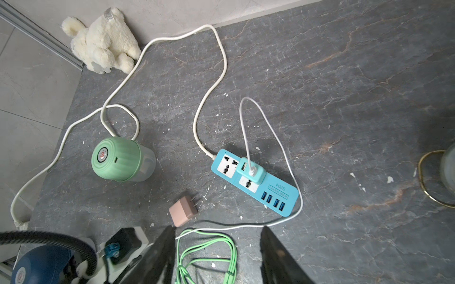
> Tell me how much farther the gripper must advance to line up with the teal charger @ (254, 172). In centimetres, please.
About 12.6 centimetres
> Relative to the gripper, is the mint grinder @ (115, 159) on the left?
Yes
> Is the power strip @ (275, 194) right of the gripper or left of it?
Right
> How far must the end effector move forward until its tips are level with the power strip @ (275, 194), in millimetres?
About 142 millimetres
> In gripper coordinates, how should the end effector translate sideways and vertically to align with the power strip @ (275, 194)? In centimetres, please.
Right by 9.3 centimetres; down by 10.5 centimetres
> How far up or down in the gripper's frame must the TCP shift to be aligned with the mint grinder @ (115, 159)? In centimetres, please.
Down by 7.5 centimetres
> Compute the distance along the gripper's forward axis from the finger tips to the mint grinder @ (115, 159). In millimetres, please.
About 192 millimetres
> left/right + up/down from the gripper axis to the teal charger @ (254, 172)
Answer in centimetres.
Right by 4.9 centimetres; down by 5.2 centimetres
